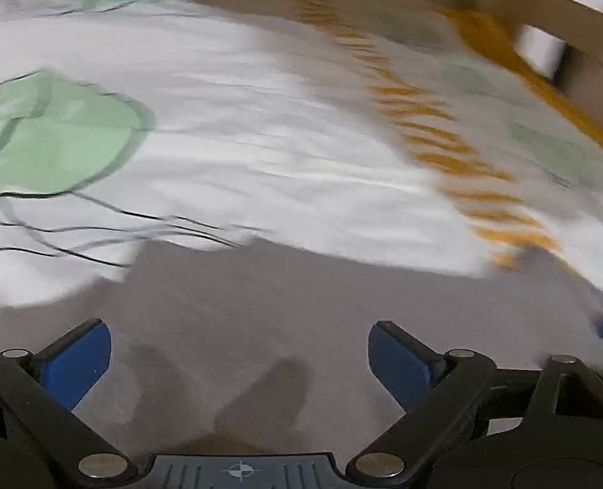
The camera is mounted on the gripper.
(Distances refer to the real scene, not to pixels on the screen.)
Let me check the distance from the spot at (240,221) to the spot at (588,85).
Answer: 0.964 meters.
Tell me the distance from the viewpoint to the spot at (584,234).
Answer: 0.418 meters.
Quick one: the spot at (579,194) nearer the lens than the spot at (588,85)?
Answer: Yep.
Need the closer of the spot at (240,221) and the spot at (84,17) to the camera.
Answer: The spot at (240,221).
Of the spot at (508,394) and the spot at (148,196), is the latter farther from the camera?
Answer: Yep.
